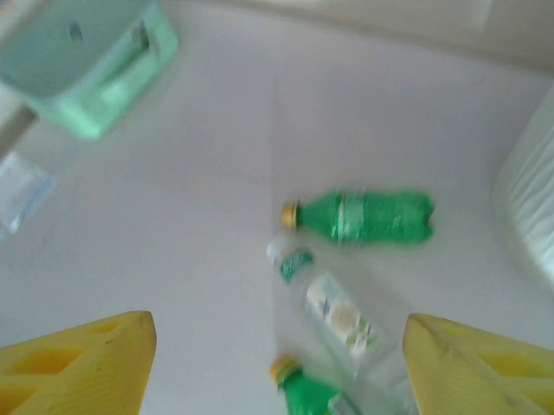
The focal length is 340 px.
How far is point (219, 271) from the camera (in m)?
0.418
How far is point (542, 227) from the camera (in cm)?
28.6
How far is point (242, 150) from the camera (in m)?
0.485
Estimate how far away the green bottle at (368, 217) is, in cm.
35.6
